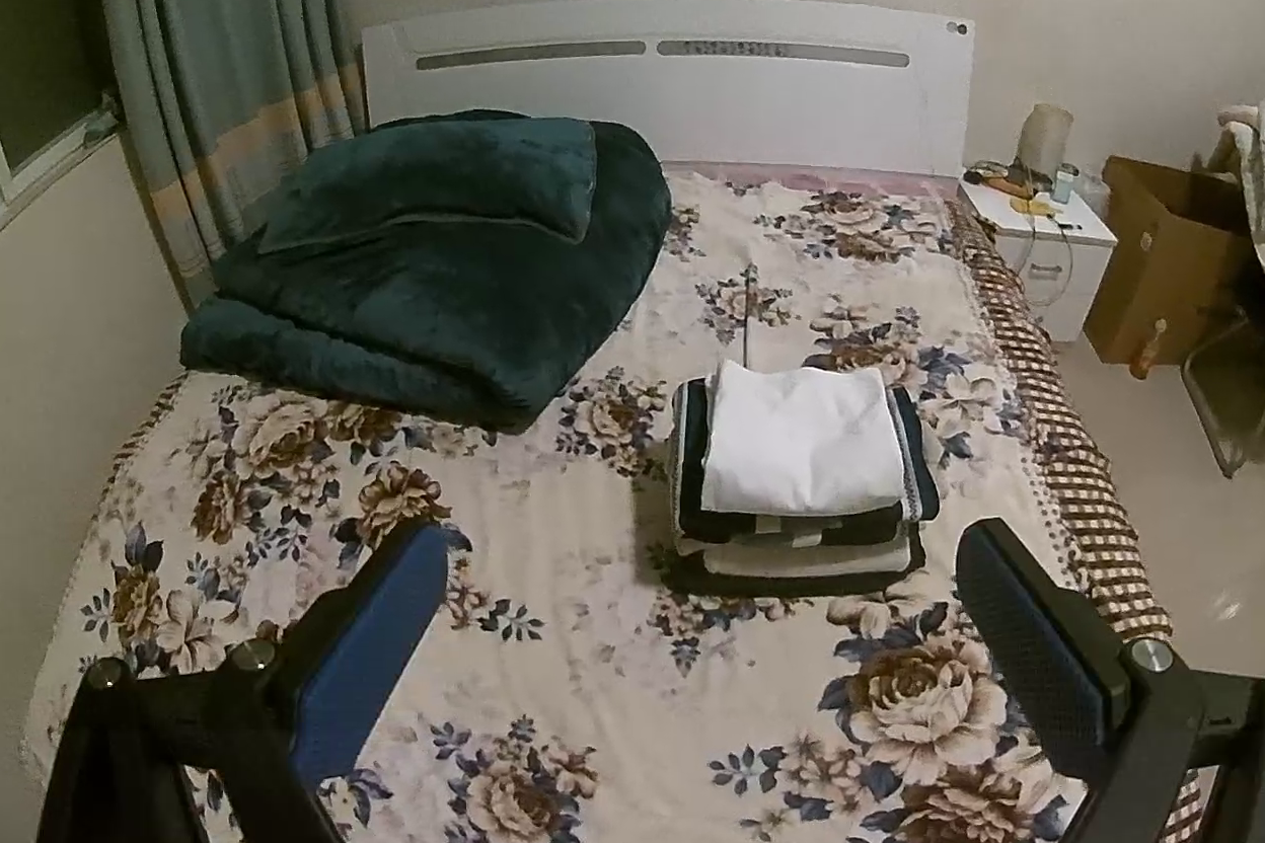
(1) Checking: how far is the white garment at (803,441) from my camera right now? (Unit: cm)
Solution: It's 66 centimeters away.
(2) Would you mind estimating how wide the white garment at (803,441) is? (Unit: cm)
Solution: I'd put it at 21 centimeters.
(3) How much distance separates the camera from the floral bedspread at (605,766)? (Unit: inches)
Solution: 21 inches or so.
